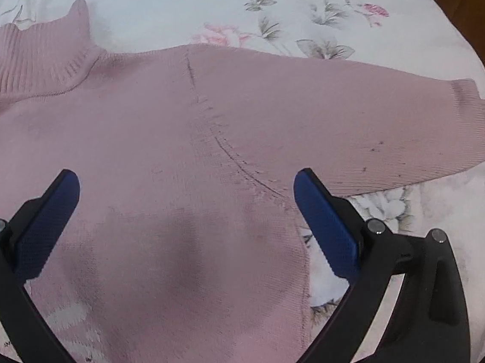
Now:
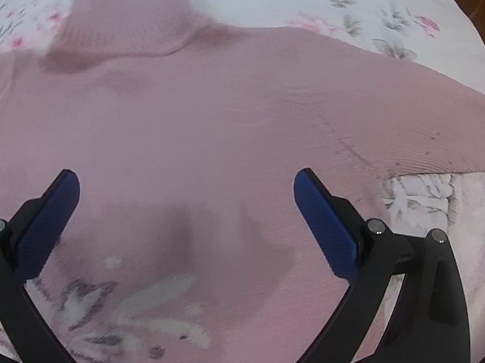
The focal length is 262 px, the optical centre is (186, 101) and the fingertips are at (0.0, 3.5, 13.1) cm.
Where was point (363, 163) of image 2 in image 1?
[268, 193]
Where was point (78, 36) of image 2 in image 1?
out of view
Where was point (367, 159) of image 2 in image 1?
[273, 188]
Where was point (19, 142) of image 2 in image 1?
out of view
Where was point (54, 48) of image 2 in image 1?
out of view
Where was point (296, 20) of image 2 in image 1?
[201, 34]
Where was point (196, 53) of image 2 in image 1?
[93, 86]
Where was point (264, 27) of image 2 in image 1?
[162, 48]
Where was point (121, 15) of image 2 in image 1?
[32, 55]
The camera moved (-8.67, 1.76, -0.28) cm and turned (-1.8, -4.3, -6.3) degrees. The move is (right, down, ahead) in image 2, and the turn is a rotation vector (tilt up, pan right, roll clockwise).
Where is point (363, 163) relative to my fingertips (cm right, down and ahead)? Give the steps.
In image 1: (268, 193)
Lens distortion: too large to triangulate
Depth: about 19.1 cm
Right of the camera: about 15.8 cm
Down from the camera: about 5.6 cm
From the fingertips = (right, down, depth) - fingertips = (15.8, 5.6, 19.1) - (0.0, 3.5, 13.1) = (15.8, 2.1, 6.0) cm
Would closing now pinch that exact spot? no
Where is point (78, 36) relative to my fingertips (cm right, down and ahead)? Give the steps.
In image 1: out of view, so can't triangulate
Depth: about 26.1 cm
Right of the camera: about -11.7 cm
Down from the camera: about -7.1 cm
From the fingertips = (right, down, depth) - fingertips = (-11.7, -7.1, 26.1) - (0.0, 3.5, 13.1) = (-11.7, -10.6, 13.0) cm
Would closing now pinch that exact spot? no
